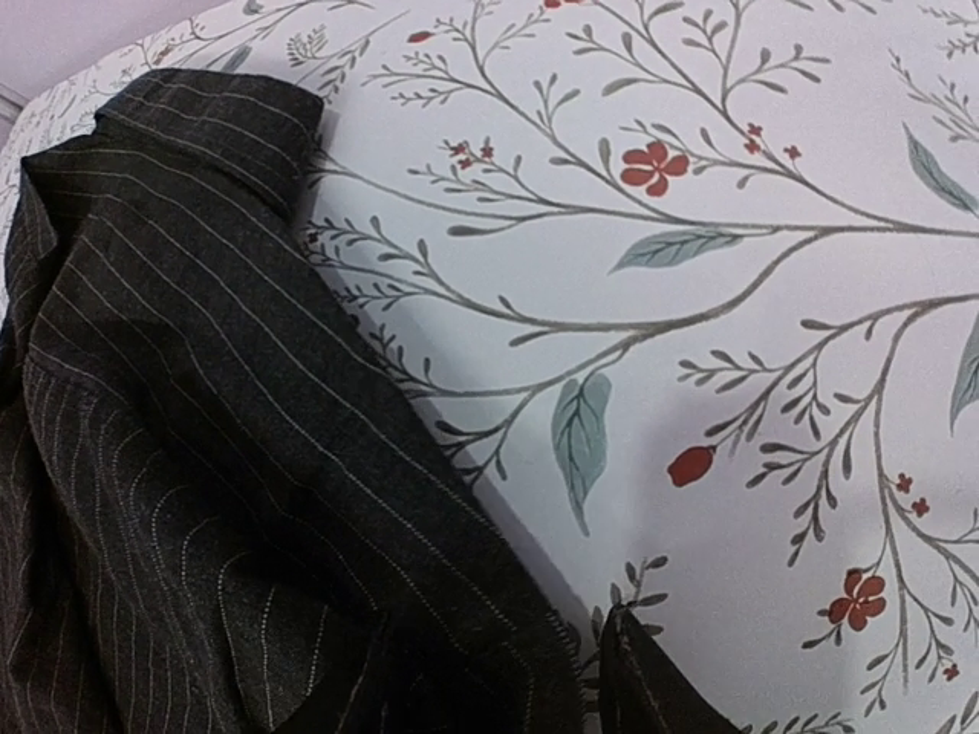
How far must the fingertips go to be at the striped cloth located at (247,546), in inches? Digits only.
2.4
